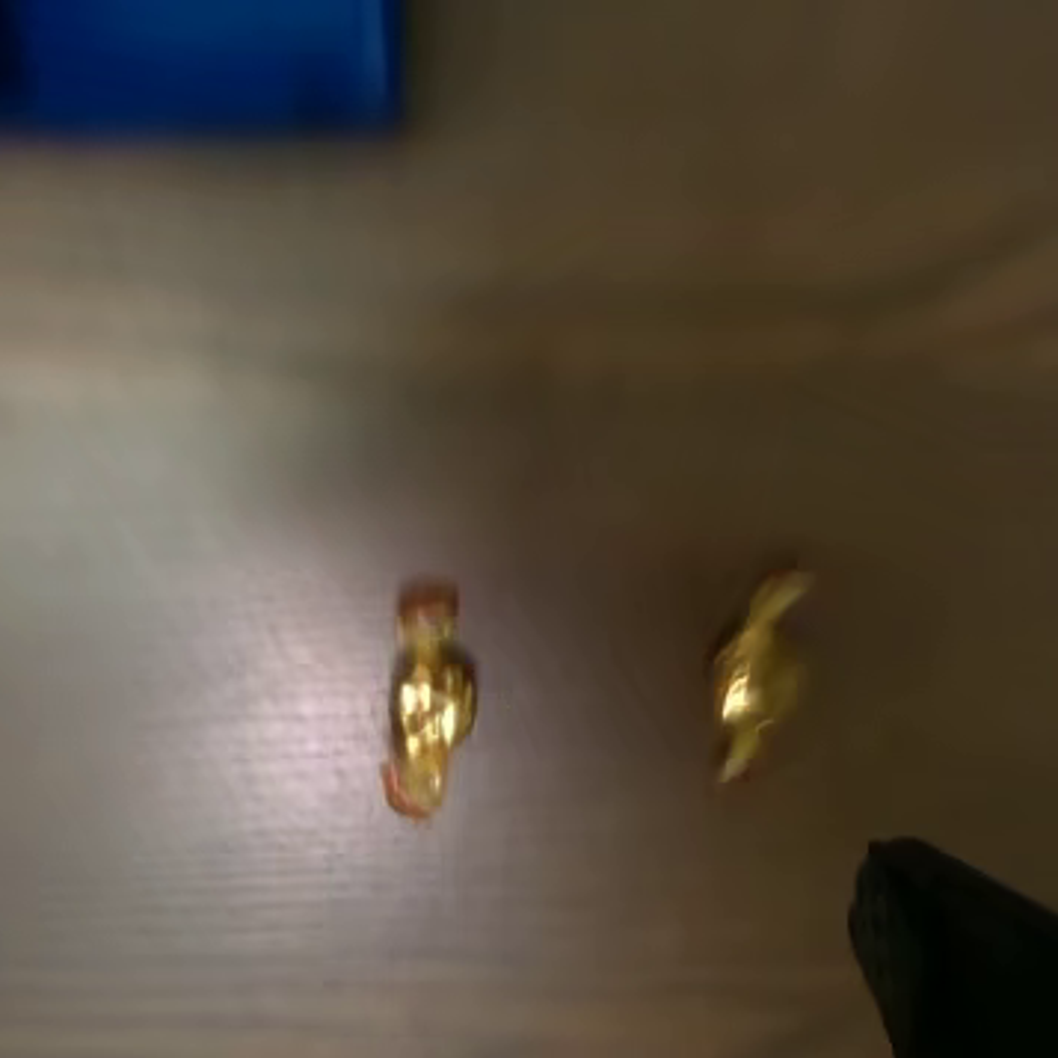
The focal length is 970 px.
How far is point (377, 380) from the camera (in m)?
0.252
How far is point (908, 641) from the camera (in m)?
0.265
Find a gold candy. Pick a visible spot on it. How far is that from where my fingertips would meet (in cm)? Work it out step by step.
Where the fingertips would meet: at (415, 840), depth: about 9.9 cm
Gold candy: at (434, 677), depth: about 25.8 cm
Forward = object depth - fingertip depth = 25.8 - 9.9 = 15.9 cm
Right of the fingertips: about 0.5 cm
Down from the fingertips: about 0.5 cm
Straight-line distance = sqrt(forward^2 + right^2 + down^2) = sqrt(15.9^2 + 0.5^2 + 0.5^2) = 15.9 cm
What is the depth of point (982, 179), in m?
0.252
